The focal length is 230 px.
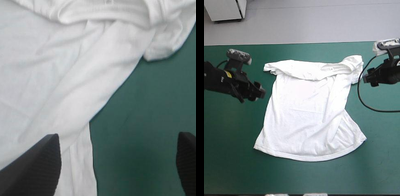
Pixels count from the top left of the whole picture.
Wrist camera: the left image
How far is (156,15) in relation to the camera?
1.257ft

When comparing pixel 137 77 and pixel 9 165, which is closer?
pixel 9 165

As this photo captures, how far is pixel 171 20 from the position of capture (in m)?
0.38

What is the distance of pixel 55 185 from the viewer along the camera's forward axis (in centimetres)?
11.7

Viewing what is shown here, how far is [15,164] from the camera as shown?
9.1 cm

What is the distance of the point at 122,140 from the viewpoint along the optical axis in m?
0.34

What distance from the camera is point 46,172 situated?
0.342 ft

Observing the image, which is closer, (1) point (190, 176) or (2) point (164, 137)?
(1) point (190, 176)

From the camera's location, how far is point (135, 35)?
0.38 metres

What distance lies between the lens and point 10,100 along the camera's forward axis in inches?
15.24

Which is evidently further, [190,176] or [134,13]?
[134,13]

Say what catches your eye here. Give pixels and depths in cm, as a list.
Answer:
- T-shirt [36, 72]: 39.2 cm

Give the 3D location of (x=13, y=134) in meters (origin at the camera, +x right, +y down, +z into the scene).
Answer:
(-0.132, 0.058, 0.372)

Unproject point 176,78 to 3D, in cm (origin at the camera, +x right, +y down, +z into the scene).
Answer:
(12.6, -3.1, 35.2)

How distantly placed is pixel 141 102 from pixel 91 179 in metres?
0.14

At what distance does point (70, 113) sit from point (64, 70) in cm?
7.5

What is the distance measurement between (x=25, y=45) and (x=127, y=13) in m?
0.19

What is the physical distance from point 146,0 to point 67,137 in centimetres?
27.2
